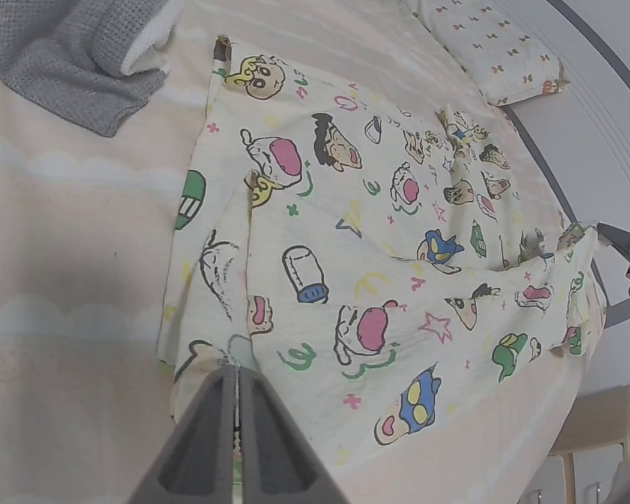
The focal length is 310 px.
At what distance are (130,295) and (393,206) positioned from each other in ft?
0.684

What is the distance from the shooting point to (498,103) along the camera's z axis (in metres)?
0.869

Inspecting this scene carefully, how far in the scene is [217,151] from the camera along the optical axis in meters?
0.170

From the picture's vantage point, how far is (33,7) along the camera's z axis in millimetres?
82

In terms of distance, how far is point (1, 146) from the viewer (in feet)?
0.313

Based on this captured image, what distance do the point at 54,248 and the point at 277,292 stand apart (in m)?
0.105

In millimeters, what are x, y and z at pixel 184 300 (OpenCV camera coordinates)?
(-57, 23, 130)

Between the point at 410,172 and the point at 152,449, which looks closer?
the point at 152,449

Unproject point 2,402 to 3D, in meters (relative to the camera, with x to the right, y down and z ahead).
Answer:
(-0.107, 0.061, 0.072)

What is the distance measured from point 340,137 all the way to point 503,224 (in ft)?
0.998

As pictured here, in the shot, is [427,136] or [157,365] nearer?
[157,365]

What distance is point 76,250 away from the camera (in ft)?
0.359

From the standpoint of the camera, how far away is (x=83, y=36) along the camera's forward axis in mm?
104

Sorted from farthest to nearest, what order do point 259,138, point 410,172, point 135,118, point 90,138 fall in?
1. point 410,172
2. point 259,138
3. point 135,118
4. point 90,138

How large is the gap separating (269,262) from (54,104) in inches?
5.75

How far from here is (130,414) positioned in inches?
4.00

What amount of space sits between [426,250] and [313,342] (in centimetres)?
16.5

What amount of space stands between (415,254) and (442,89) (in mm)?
476

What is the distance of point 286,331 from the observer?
0.138 m

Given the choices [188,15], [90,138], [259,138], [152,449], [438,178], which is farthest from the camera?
[438,178]

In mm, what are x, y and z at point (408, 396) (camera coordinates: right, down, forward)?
(51, 76, 162)

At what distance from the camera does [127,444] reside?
0.096 m

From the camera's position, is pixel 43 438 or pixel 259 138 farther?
pixel 259 138
